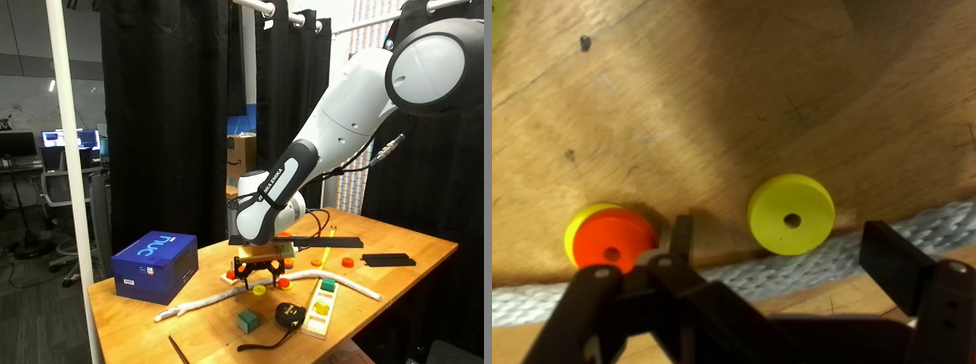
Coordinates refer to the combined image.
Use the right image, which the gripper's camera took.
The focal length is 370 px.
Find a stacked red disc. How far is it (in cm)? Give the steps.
Pixel: (614, 243)
Edges: (565, 233), (659, 243)
Size in pixels = √((659 − 565)² + (243 − 233)²) = 95 px
Real size ≈ 4.3 cm
Depth = focal length × real size ÷ size in pixels = 370 × 4.3 ÷ 95 = 16.7 cm
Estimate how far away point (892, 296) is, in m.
0.137
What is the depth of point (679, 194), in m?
0.166
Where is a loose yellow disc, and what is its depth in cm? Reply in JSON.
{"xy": [785, 230], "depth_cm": 16.1}
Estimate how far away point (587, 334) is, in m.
0.087
